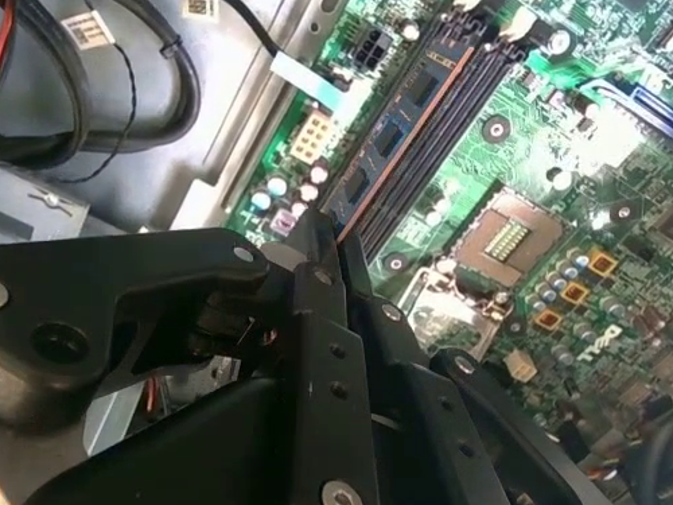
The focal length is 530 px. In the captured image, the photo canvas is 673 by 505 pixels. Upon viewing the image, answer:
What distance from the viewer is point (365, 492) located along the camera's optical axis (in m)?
0.066

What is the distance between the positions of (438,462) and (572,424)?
0.267 m

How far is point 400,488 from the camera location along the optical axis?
77 millimetres

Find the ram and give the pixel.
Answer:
(392, 144)

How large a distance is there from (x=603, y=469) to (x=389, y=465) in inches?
9.87

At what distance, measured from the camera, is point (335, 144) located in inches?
8.71

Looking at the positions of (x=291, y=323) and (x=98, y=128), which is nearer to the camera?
(x=291, y=323)

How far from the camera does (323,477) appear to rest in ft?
0.212

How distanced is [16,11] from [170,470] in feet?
0.588

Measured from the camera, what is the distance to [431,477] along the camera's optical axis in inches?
3.00

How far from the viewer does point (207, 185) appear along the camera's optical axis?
246 millimetres

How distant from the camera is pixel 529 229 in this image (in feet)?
0.826

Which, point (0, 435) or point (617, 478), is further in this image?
point (617, 478)

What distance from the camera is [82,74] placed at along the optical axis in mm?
198

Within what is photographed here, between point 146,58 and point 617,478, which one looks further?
point 617,478

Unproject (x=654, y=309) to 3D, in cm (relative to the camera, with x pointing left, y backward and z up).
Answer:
(-16.1, -27.7, -2.9)

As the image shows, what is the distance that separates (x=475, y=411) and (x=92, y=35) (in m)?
0.201

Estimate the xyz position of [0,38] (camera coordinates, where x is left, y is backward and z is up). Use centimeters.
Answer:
(10.9, -16.6, 7.0)
